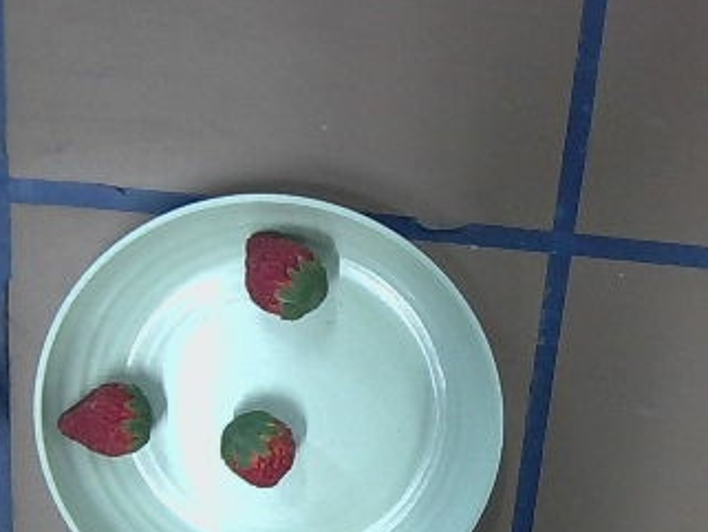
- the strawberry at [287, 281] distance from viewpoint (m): 0.413
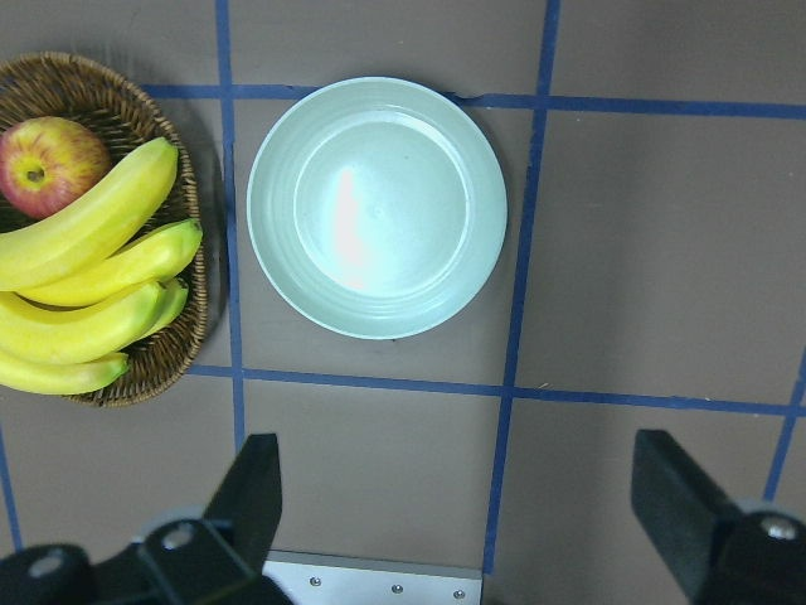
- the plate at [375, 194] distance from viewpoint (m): 0.457
